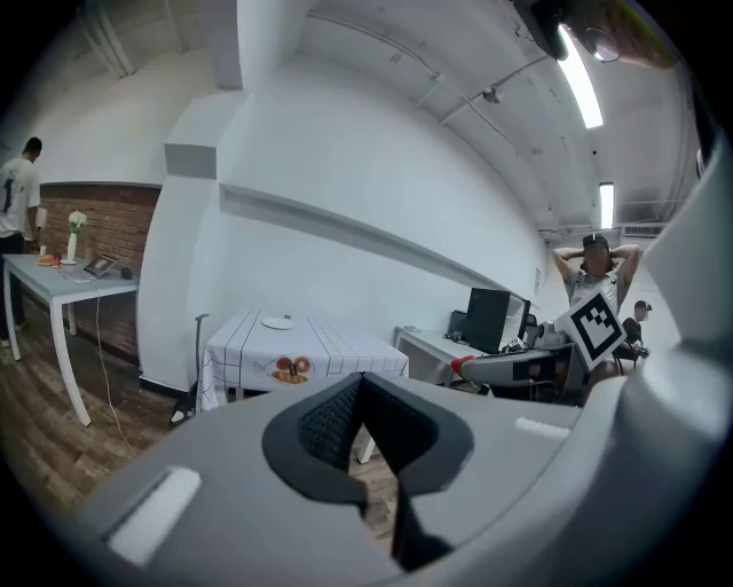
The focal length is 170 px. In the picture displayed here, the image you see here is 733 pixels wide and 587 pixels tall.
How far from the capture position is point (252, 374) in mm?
487

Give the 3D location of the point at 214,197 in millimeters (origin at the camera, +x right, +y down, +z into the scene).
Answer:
(-887, -557, 757)

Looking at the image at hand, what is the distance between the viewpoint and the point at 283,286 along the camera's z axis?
1.111 metres

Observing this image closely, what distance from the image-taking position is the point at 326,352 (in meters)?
0.636

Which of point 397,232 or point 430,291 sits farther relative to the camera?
point 430,291

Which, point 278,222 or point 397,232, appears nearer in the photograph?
point 278,222

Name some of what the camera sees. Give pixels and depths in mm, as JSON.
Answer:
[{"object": "table", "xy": [308, 345], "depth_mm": 653}, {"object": "plate", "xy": [277, 323], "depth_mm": 782}]

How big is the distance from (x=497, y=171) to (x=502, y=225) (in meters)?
0.800

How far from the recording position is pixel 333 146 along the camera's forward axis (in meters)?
0.998

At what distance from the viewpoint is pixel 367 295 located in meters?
1.351

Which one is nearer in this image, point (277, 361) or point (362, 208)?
point (277, 361)

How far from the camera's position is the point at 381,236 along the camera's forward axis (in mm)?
1332

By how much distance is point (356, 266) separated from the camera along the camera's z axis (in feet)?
4.245

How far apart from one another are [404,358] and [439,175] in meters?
1.611

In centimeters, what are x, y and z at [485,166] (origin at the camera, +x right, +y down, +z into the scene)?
(156.0, -162.1, 168.1)

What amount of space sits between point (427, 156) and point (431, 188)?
0.339 m

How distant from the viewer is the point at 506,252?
1949mm

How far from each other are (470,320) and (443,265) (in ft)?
2.004
